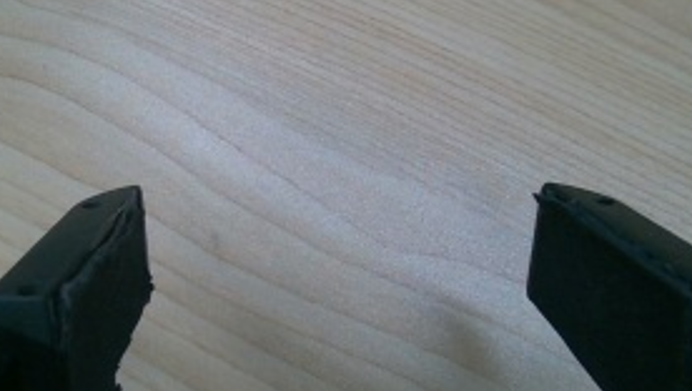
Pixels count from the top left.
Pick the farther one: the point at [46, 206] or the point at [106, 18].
From the camera's viewpoint, the farther of the point at [46, 206] and the point at [106, 18] is the point at [106, 18].
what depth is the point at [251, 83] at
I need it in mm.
The point at [251, 83] lies at roughly 148 millimeters from the camera.
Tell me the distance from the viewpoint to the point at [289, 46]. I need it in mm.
Measured from the camera, the point at [289, 46] is 154 millimeters away.
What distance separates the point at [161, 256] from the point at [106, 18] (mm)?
The distance from the point at [161, 256] to the point at [106, 18] is 79 millimeters.
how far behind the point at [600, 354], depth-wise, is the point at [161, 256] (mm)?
Along the optical axis, the point at [161, 256] is offset behind the point at [600, 354] by 44 millimeters.
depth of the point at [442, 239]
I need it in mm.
In this image, the depth of the point at [442, 239] is roughly 131 millimeters.
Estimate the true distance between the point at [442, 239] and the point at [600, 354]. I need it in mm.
The segment joining the point at [442, 239] and the point at [600, 354] has a length of 52 millimeters.
